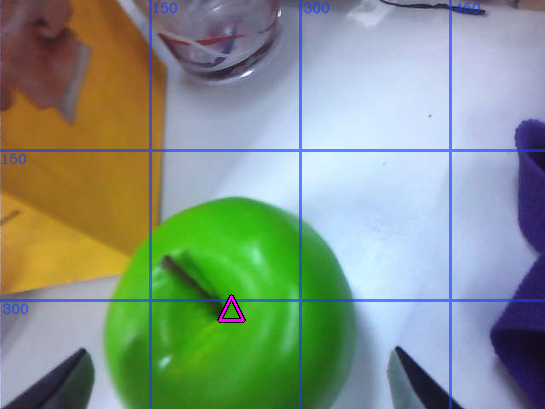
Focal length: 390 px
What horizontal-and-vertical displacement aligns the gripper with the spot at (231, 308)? Translate 0.4 centimetres left and 0.0 centimetres up.
